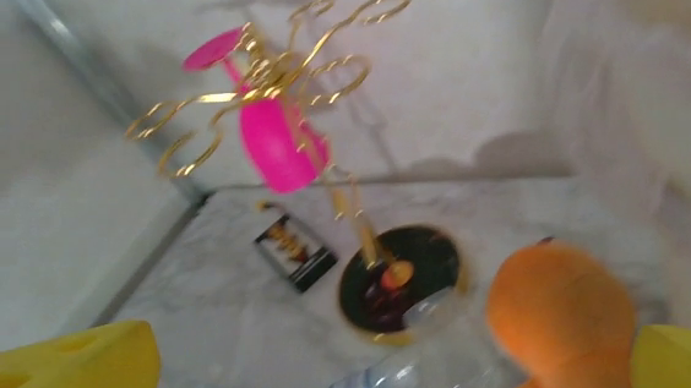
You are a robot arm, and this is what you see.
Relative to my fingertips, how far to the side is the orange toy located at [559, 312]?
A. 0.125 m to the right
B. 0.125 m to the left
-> A
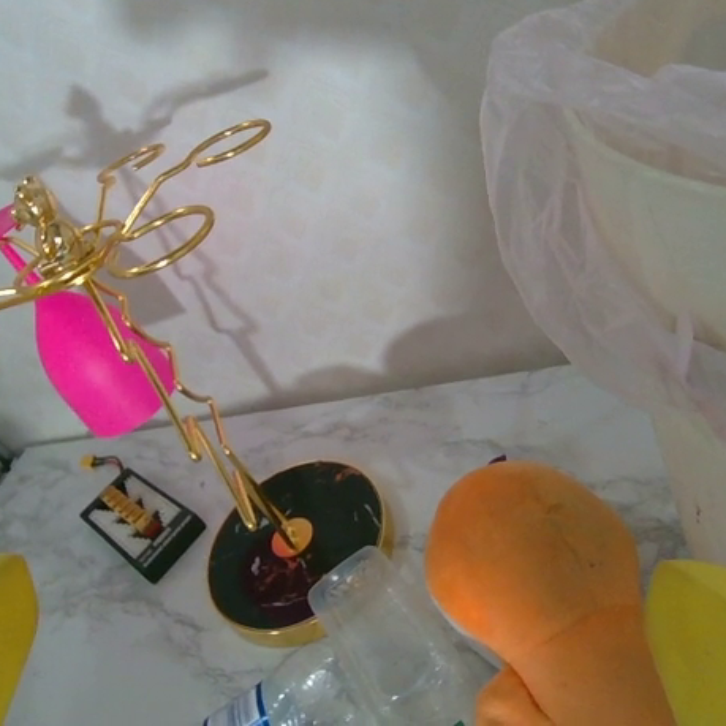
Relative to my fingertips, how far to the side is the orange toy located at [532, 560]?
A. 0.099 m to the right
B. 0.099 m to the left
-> A
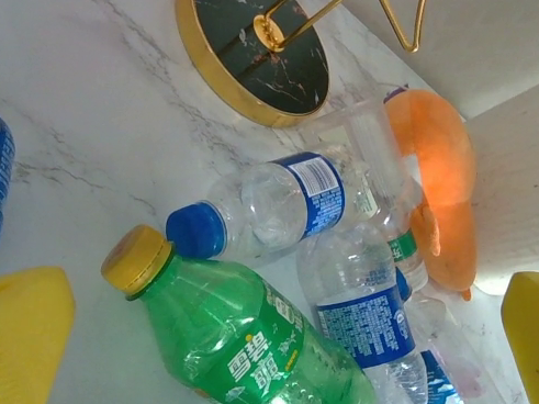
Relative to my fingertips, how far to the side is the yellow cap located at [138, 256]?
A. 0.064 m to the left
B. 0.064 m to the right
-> A
